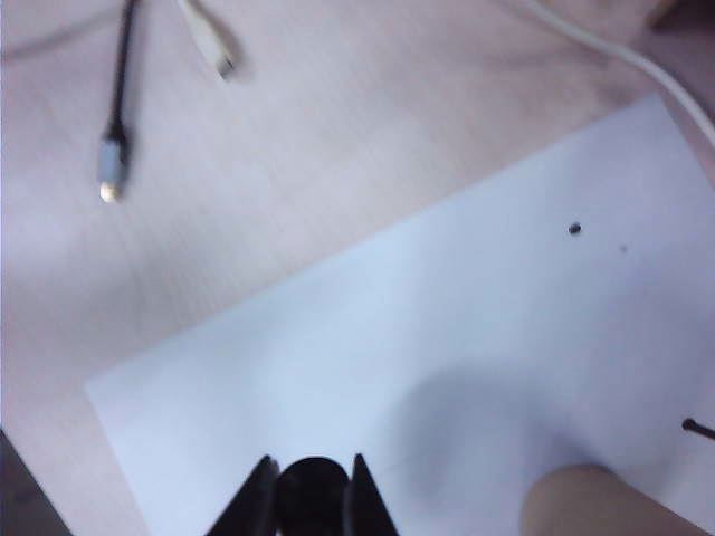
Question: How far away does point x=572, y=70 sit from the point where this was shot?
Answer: ~23 centimetres

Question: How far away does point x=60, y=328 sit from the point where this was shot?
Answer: ~25 centimetres

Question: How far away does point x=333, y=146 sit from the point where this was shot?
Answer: ~24 centimetres

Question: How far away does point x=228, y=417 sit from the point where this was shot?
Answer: ~24 centimetres

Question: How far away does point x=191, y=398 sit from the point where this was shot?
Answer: ~24 centimetres

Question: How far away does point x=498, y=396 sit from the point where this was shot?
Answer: ~23 centimetres

